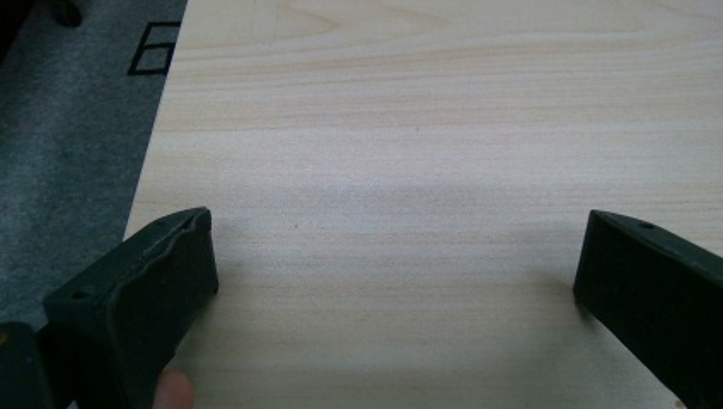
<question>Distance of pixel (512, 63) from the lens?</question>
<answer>Estimated at 0.131 meters.</answer>
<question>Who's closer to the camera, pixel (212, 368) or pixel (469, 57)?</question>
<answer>Pixel (212, 368) sits closer.</answer>
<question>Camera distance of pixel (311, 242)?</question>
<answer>0.101 meters.</answer>
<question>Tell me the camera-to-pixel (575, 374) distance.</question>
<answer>That's 0.086 meters.</answer>
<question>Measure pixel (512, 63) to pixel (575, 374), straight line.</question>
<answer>roughly 0.100 meters</answer>
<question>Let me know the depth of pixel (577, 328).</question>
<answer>The camera is 0.091 meters from pixel (577, 328).</answer>
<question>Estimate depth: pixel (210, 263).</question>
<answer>Depth: 0.082 meters.</answer>
